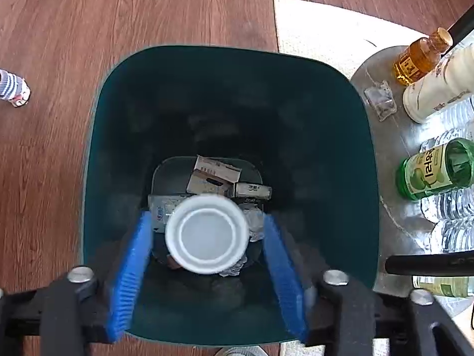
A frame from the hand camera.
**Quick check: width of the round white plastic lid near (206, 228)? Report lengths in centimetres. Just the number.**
3.5

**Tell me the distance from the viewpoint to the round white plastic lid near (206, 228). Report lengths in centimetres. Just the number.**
12.4

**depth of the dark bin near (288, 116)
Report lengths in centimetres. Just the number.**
33.1

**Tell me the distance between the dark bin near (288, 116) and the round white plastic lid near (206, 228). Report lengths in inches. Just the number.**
9.3

